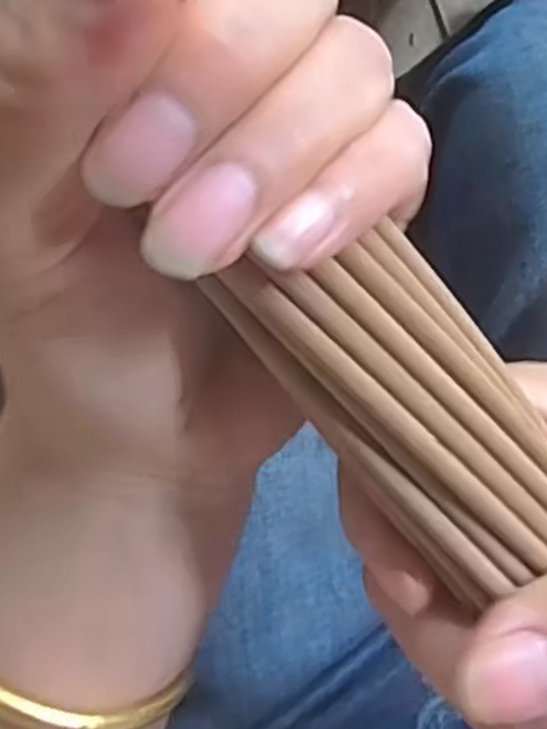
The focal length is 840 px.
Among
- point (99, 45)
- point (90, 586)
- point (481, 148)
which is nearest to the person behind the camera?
point (99, 45)

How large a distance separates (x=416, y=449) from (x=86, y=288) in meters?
0.06

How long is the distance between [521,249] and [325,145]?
0.21m

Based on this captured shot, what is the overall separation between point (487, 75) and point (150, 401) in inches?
8.68

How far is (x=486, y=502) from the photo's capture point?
0.490 ft

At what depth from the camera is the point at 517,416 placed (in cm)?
15.3

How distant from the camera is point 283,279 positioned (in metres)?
0.13

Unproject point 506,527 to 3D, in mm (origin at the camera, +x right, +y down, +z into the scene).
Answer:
(42, 29, 152)

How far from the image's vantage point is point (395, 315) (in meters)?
0.14

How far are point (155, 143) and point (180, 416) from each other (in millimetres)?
60

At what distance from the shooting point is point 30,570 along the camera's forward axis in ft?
0.59

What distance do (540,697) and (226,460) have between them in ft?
0.23

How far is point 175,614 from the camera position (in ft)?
0.64

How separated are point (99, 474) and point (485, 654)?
0.250 feet

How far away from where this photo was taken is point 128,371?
0.481 ft

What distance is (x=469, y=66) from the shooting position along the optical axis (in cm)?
31.6

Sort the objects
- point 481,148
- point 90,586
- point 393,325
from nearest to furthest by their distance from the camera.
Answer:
point 393,325, point 90,586, point 481,148

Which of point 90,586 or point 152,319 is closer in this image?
point 152,319

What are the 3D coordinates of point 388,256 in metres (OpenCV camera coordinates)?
(0.019, -0.018, 0.139)

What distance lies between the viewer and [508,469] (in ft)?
0.49

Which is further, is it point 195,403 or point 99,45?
point 195,403

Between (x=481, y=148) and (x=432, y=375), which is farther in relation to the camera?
(x=481, y=148)

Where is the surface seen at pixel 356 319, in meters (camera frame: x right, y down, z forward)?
(0.014, -0.007, 0.137)
